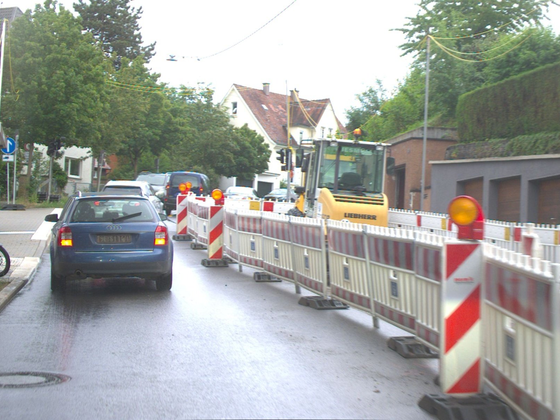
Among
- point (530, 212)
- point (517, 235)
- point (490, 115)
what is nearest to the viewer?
point (517, 235)

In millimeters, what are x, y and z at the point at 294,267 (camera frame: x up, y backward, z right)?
(-851, -17751, 222)

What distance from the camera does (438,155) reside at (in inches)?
1497

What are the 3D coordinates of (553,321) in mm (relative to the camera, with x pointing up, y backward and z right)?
(-607, -6605, 1505)

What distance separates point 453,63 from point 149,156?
3571cm

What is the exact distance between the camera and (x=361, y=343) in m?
11.8

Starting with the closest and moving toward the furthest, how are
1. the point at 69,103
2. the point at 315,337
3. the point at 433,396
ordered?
the point at 433,396 → the point at 315,337 → the point at 69,103

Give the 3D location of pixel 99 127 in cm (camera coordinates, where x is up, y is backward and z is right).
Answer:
(390, -5710, -859)

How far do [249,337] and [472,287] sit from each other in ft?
15.5

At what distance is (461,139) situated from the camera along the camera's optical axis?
125 feet

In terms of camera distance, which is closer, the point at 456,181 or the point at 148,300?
the point at 148,300

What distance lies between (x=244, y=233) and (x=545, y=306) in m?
15.3

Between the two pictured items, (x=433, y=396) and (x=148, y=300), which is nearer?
(x=433, y=396)

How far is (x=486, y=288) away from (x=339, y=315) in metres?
6.62

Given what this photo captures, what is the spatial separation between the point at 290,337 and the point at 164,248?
14.3ft

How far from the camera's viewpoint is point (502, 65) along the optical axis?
35246 mm

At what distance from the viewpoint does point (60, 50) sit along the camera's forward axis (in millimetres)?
48950

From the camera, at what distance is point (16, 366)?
1005 cm

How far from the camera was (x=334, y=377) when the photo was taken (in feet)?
31.6

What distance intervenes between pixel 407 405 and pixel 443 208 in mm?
27256

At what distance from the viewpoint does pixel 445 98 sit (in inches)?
1587

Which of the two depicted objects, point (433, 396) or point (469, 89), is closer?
point (433, 396)

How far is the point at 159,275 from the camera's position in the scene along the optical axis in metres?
16.2
